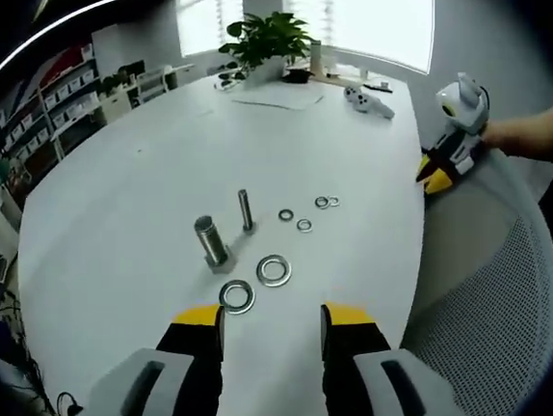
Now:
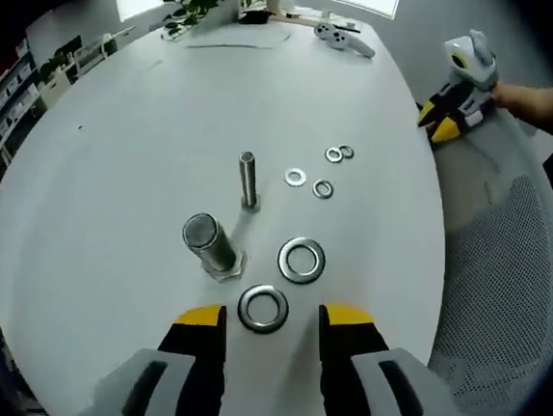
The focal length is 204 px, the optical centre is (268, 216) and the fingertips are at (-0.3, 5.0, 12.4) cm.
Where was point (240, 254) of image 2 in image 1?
[232, 258]
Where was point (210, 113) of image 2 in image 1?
[239, 161]
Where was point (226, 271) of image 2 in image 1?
[220, 266]
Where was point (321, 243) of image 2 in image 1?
[291, 262]
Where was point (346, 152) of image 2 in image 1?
[333, 202]
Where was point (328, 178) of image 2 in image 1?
[312, 218]
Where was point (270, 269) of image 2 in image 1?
[249, 272]
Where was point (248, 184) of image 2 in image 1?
[245, 212]
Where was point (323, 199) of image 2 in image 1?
[304, 232]
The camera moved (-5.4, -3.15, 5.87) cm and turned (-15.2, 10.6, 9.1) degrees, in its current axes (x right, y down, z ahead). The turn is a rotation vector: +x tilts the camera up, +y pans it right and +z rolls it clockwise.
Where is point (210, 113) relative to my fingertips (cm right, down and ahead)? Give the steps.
In image 1: (239, 161)
Lens distortion: too large to triangulate
Depth ≈ 22.5 cm
Right of the camera ≈ -7.3 cm
Down from the camera ≈ -12.9 cm
From the fingertips = (right, down, depth) - fingertips = (-7.3, -12.9, 22.5) - (-0.3, 5.0, 12.4) = (-7.0, -17.9, 10.1) cm
Is that point where the fingertips would close? no
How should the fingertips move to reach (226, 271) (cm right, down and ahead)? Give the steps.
In image 1: (220, 266)
Lens distortion: small
With the camera's turn undone = (220, 266) rotated by (15.2, -10.6, -9.1) degrees = (185, 222)
Shift in y = 222 - 271 = -49 px
Pixels from centre = 222 - 216 = 6 px
Depth = (focal length × move down - pixels from centre × move ahead) / shift = (204 × (-3.15) - 6 × 5.87) / (-49) = (-642.6 - 35.22) / (-49) = -677.82 / (-49) = 13.8 cm
Right of the camera ≈ -3.0 cm
Down from the camera ≈ 3.9 cm
From the fingertips = (right, down, depth) - fingertips = (-3.0, 3.9, 13.8) - (-0.3, 5.0, 12.4) = (-2.7, -1.1, 1.4) cm
Is that point where the fingertips would close? maybe
